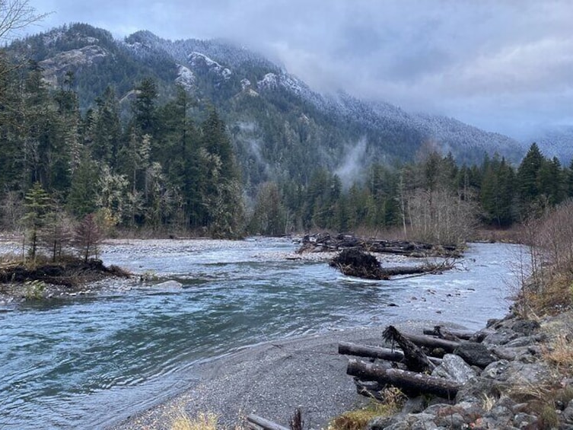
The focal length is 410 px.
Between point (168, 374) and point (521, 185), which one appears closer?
point (168, 374)

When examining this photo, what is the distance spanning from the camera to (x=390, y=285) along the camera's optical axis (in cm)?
2382

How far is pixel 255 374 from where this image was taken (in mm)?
9381

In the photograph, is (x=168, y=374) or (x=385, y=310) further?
(x=385, y=310)

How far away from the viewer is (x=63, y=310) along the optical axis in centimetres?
1508

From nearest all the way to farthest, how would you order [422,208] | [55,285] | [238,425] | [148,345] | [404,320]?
[238,425]
[148,345]
[404,320]
[55,285]
[422,208]

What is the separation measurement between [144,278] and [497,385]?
64.7 ft

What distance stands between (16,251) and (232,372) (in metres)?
16.2

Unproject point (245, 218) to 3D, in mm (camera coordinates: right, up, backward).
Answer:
(-7891, -735, -78428)

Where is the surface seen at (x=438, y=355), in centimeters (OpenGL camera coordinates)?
(312, -289, -855)

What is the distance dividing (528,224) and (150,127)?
59.8 meters

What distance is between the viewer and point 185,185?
205 feet

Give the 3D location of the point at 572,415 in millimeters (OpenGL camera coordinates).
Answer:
(2730, -1920, -4011)

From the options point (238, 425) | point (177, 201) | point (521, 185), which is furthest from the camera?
point (521, 185)

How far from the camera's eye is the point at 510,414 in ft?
13.9

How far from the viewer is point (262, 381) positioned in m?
8.86

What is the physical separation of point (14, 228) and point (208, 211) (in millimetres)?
42028

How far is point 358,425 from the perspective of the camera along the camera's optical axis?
608 cm

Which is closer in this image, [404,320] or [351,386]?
[351,386]

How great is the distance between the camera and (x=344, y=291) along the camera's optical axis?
2136 cm

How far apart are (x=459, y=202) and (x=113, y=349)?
47619 millimetres

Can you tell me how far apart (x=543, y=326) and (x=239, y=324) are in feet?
30.1

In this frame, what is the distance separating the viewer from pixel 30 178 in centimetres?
5535
